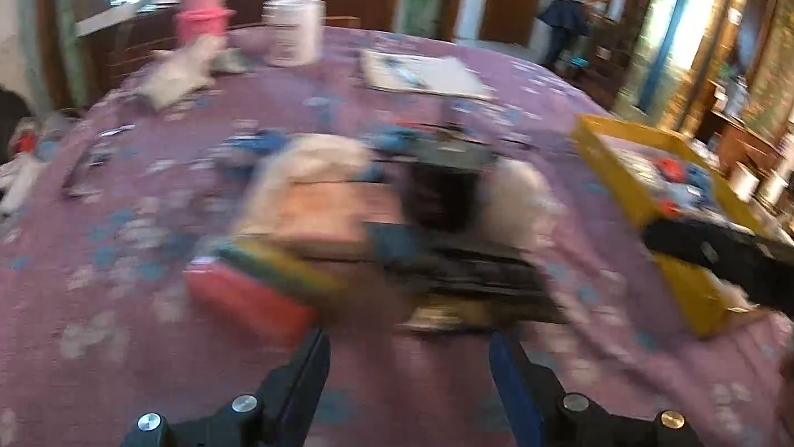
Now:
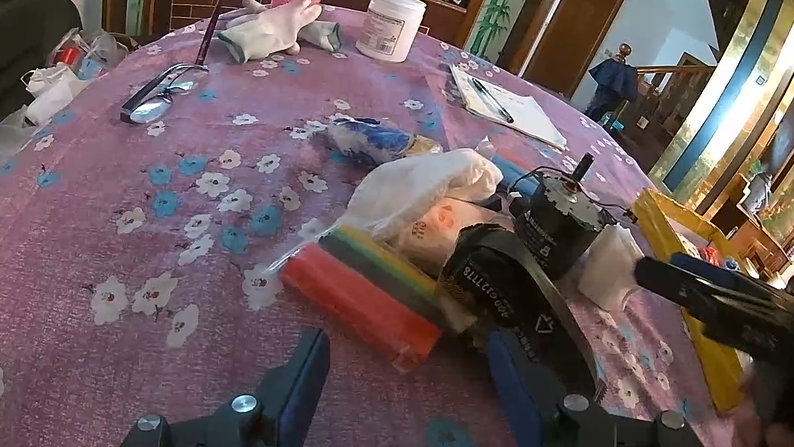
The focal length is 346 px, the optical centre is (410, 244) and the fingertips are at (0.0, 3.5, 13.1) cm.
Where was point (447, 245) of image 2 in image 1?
[310, 228]
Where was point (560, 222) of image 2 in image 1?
[438, 174]
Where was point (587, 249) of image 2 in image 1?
[478, 194]
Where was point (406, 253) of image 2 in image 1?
[279, 244]
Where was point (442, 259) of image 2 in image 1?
[309, 241]
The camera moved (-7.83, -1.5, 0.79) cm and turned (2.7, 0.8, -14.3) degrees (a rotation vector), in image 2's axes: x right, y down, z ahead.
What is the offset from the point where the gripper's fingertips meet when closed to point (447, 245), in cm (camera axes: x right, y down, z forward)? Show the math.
Match in image 1: (310, 228)
Lens distortion: small
Corrected for the turn = (310, 228) rotated by (-2.7, -0.8, 14.3) degrees = (310, 219)
Shift in x = 310 - 447 = -137 px
Pixels from centre = 310 - 410 = -100 px
Depth = (focal length * move right - pixels from centre * move ahead) / shift = (346 * (-7.83) - (-100) * 0.79) / (-137) = (-2709.18 - (-79)) / (-137) = -2630.18 / (-137) = 19.2 cm
Right of the camera = (x - centre x) * depth / focal length = (447 - 410) * 19.2 / 346 = 2.1 cm
Down from the camera = (y - centre y) * depth / focal length = (245 - 244) * 19.2 / 346 = 0.1 cm
From the fingertips = (right, down, depth) - fingertips = (2.1, 0.1, 19.2) - (0.0, 3.5, 13.1) = (2.1, -3.4, 6.1) cm
Would closing now pinch that exact spot? no
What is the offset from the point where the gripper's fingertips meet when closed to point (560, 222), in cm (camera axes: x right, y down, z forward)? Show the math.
Match in image 1: (438, 174)
Lens distortion: too large to triangulate
Estimated depth ~ 21.4 cm
Right of the camera ~ 10.0 cm
Down from the camera ~ -1.4 cm
From the fingertips = (right, down, depth) - fingertips = (10.0, -1.4, 21.4) - (0.0, 3.5, 13.1) = (10.0, -4.9, 8.3) cm
Would closing now pinch that exact spot? no
